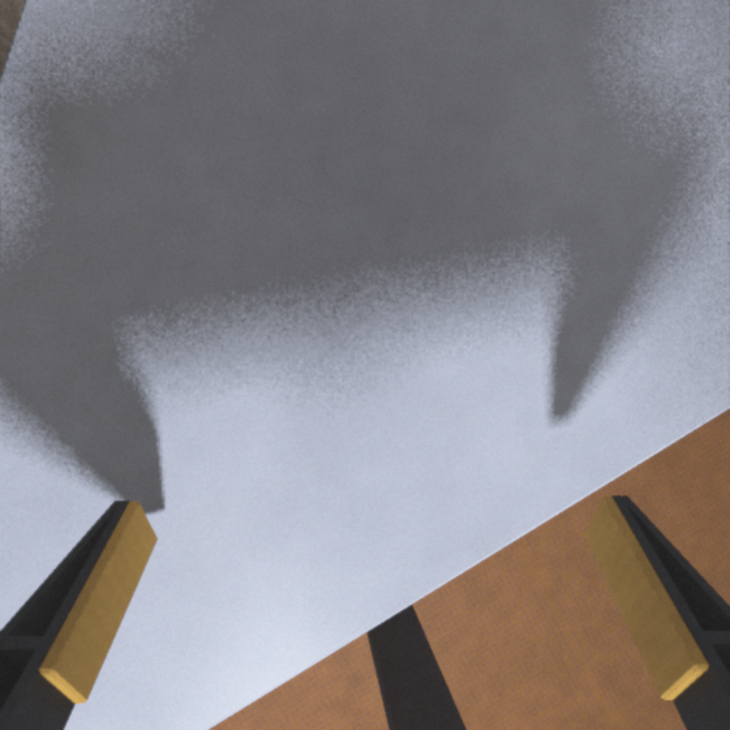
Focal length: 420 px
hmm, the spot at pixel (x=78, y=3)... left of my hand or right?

Left

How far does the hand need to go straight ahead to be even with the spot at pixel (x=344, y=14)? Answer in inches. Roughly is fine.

Roughly 3 in

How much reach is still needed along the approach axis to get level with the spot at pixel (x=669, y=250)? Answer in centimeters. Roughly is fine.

Roughly 6 cm

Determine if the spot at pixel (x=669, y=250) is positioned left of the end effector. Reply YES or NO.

NO

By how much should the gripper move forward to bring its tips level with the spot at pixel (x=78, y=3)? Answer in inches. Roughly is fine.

Roughly 3 in

